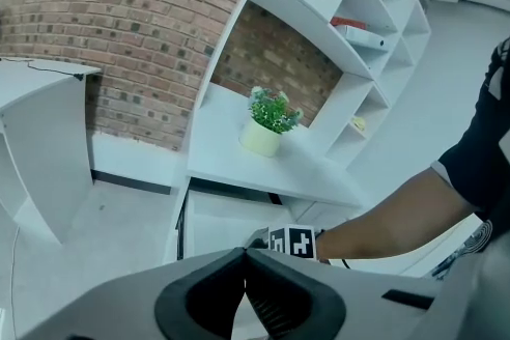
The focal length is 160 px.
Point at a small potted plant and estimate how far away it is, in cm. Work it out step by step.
Pixel: (274, 117)
Edge pixels: (264, 154), (279, 93)
Span in the image = √((279 - 264)² + (154 - 93)²) = 63 px
Actual span ≈ 17.7 cm
Distance = focal length · actual span / span in the image = 160 · 17.7 / 63 = 45.0 cm
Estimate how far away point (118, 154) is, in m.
0.85
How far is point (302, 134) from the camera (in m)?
0.96
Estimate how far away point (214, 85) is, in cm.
71.2
